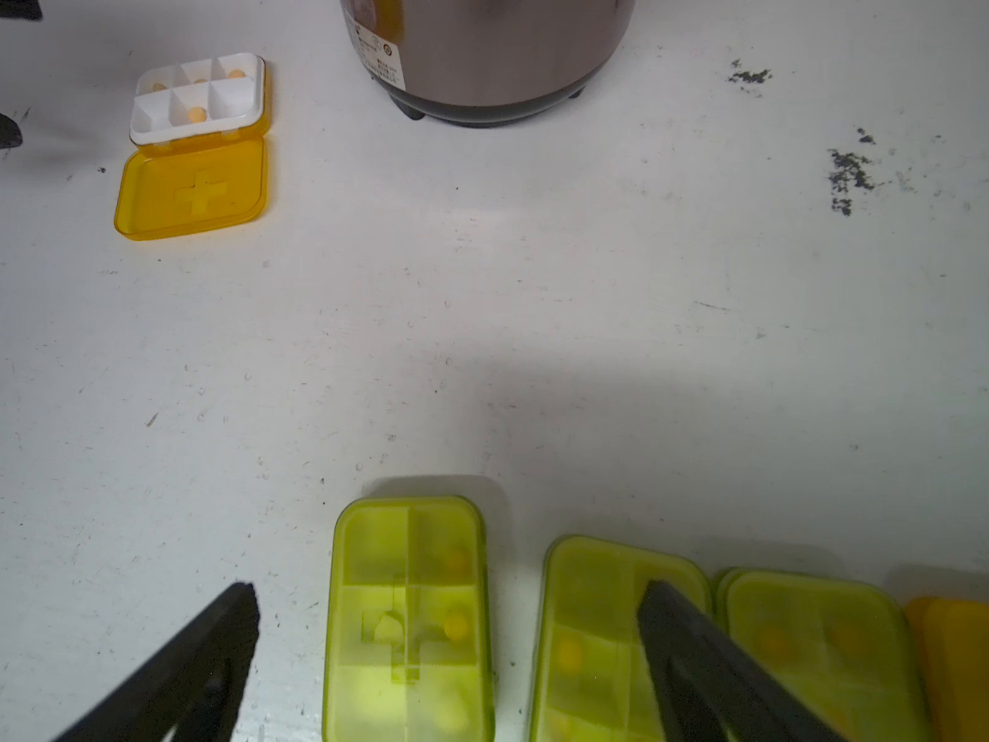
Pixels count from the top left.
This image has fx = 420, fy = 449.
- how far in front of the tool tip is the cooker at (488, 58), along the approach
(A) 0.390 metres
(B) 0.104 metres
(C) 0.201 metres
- C
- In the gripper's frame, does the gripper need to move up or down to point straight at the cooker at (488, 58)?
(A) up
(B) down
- A
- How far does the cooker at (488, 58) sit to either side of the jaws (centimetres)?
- 1.9 centimetres right
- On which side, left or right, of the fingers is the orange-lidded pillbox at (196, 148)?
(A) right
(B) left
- B
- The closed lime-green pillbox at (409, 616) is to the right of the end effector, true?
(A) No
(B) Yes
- A
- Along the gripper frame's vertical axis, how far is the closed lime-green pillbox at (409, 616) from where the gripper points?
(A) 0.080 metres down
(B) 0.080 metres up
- A
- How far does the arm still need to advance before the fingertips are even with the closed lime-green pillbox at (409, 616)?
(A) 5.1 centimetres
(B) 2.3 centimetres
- A
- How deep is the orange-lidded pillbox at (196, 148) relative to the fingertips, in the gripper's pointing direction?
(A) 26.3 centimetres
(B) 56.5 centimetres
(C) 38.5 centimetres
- A
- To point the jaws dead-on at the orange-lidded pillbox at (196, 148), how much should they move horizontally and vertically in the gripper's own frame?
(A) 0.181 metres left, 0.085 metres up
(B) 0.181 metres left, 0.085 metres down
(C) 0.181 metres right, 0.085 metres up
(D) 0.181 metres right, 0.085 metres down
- A
